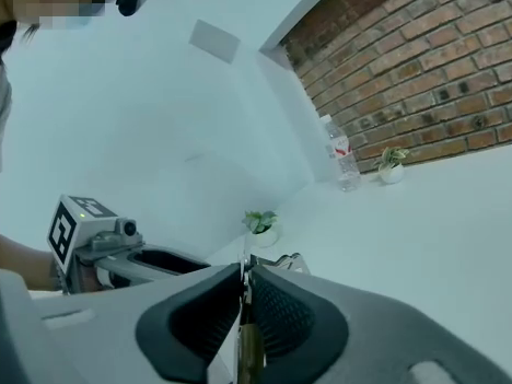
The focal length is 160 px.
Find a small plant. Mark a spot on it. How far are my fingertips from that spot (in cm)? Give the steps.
Where the fingertips would meet: pixel (234, 264), depth ≈ 10.7 cm
Small plant: pixel (259, 222), depth ≈ 36.6 cm
Ahead = object depth - fingertip depth = 36.6 - 10.7 = 25.9 cm
Right of the fingertips ≈ 4.1 cm
Down from the fingertips ≈ 2.9 cm
Total distance = sqrt(ahead^2 + right^2 + down^2) = sqrt(25.9^2 + 4.1^2 + 2.9^2) = 26.4 cm
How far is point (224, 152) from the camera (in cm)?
63.8
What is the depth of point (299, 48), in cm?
60.8
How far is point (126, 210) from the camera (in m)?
0.460
